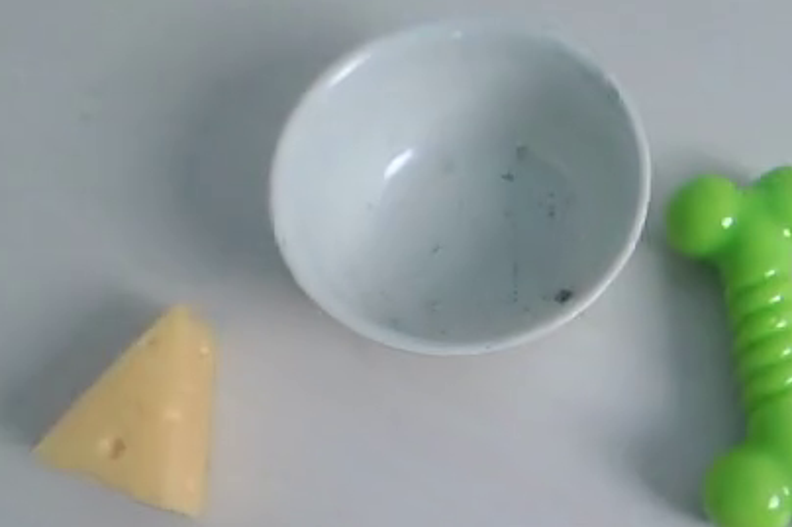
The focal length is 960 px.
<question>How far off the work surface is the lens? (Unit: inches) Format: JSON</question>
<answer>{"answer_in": 13.2}</answer>
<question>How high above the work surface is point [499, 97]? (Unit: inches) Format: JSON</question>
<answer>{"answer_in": 1.3}</answer>
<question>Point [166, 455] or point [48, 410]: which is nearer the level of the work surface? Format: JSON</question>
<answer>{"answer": "point [48, 410]"}</answer>
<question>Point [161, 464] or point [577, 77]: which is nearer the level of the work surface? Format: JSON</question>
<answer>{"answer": "point [161, 464]"}</answer>
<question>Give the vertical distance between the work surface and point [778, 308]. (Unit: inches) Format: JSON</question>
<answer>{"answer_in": 1.2}</answer>
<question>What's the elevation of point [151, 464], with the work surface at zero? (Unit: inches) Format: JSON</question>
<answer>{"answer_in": 1.2}</answer>
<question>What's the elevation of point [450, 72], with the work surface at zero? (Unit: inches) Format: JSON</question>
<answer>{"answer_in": 1.7}</answer>
